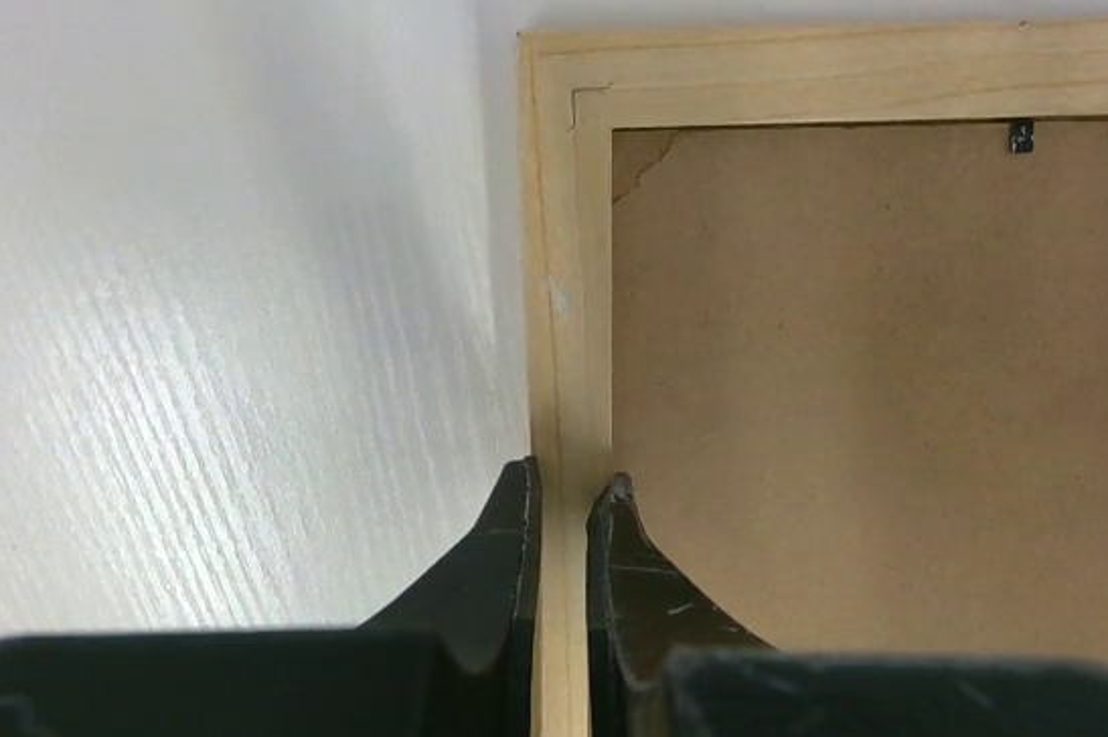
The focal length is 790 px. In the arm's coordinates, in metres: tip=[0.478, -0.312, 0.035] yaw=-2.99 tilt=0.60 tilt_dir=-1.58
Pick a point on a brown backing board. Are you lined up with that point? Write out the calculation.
Brown backing board: pixel (906, 343)
Where the gripper would land if lowered straight down: (561, 479)
Offset right in the picture ≈ 0.065 m
Offset up in the picture ≈ 0.027 m
Picture right, in the arm's axes = (cos(yaw), sin(yaw)) = (cos(-2.99), sin(-2.99)) = (-0.989, -0.151)
Picture up, in the arm's axes = (-sin(yaw), cos(yaw)) = (0.151, -0.989)
Move = offset right × picture right + offset up × picture up = 0.065 × (-0.989, -0.151) + 0.027 × (0.151, -0.989) = (-0.060, -0.037) m
Goal = tip + move = (0.478, -0.312) + (-0.060, -0.037) = (0.418, -0.349) m
Distance to move = √((-0.060)² + (-0.037)²) = 0.070 m
Lined up (within 0.02 m)? 0.070 ≥ 0.02, so no
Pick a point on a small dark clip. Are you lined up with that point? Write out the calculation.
Small dark clip: pixel (1023, 126)
Where the gripper would land if lowered straight down: (561, 479)
Offset right in the picture ≈ 0.081 m
Offset up in the picture ≈ 0.065 m
Picture right, in the arm's axes = (cos(yaw), sin(yaw)) = (cos(-2.99), sin(-2.99)) = (-0.989, -0.151)
Picture up, in the arm's axes = (-sin(yaw), cos(yaw)) = (0.151, -0.989)
Move = offset right × picture right + offset up × picture up = 0.081 × (-0.989, -0.151) + 0.065 × (0.151, -0.989) = (-0.070, -0.077) m
Goal = tip + move = (0.478, -0.312) + (-0.070, -0.077) = (0.408, -0.389) m
Distance to move = √((-0.070)² + (-0.077)²) = 0.104 m
Lined up (within 0.02 m)? 0.104 ≥ 0.02, so no
